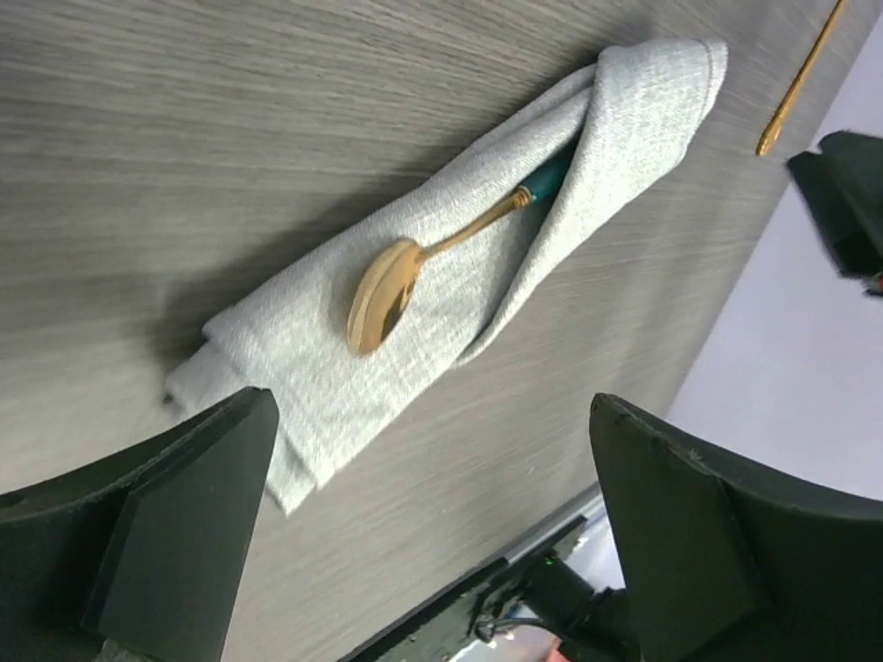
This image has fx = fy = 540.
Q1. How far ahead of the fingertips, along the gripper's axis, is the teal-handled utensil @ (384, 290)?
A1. About 0.044 m.

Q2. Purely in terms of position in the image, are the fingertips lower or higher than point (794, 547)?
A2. Higher.

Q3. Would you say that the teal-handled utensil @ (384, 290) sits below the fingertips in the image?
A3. No.

